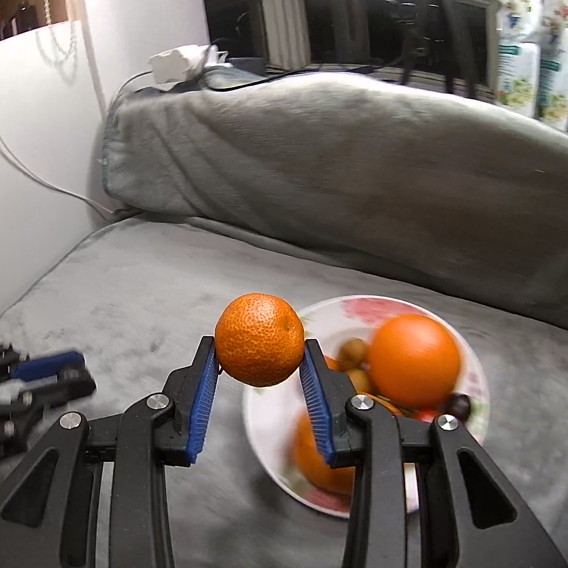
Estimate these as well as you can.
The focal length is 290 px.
Which lies at a shorter distance from the camera: the plate or the large orange located at [257, 333]?

the large orange

Compared to 16 mm, is the large orange located at [257, 333] wider?

yes

